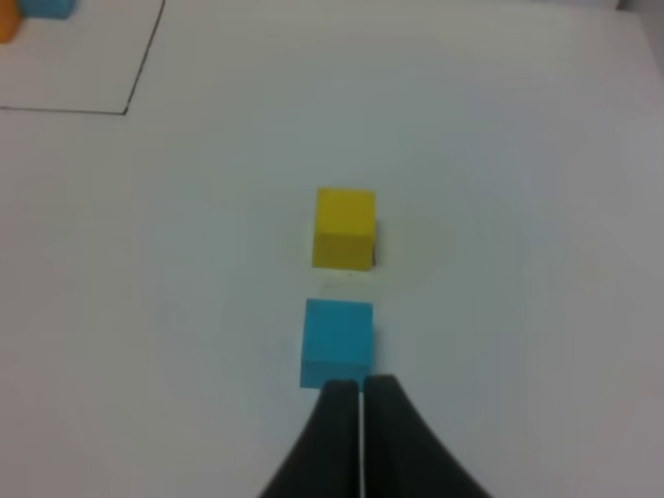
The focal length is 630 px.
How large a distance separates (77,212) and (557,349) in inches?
13.36

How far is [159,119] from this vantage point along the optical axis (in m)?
0.513

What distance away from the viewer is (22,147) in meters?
0.483

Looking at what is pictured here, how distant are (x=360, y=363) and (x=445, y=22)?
412 mm

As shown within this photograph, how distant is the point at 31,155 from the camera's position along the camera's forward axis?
47.9 centimetres

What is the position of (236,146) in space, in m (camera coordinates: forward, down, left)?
(0.501, -0.082, 0.078)

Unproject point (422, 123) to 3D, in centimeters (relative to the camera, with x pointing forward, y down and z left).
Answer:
(53.4, -10.6, -7.5)

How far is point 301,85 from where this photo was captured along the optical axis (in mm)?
553

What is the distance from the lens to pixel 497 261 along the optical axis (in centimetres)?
44.9

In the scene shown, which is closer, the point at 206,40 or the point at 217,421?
the point at 217,421

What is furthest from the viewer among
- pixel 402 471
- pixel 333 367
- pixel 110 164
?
pixel 110 164

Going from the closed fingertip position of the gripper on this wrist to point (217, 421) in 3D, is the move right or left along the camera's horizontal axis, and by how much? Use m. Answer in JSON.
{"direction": "left", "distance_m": 0.069}

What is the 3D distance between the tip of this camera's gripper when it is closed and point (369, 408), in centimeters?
1.8

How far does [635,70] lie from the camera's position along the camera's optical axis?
1.972ft

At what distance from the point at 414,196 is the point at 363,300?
0.105 meters

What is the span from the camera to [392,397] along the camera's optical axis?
105 millimetres

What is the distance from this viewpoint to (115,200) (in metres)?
0.458

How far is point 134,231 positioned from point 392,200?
0.189m

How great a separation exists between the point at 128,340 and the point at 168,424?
0.062 metres

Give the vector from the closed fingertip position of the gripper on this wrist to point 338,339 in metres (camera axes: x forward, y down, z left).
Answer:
(0.237, 0.021, 0.000)

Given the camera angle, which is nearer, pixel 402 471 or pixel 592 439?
pixel 402 471

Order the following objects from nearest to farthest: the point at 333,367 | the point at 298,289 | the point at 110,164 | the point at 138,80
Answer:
the point at 333,367
the point at 298,289
the point at 110,164
the point at 138,80

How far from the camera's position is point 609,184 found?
50.5cm

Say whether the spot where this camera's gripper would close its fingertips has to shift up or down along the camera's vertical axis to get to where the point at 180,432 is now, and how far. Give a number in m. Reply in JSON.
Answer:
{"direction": "down", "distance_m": 0.073}

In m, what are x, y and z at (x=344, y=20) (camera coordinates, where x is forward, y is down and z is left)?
(0.619, -0.223, -0.011)

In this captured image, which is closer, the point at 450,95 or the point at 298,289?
the point at 298,289

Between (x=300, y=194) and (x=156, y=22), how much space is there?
251 millimetres
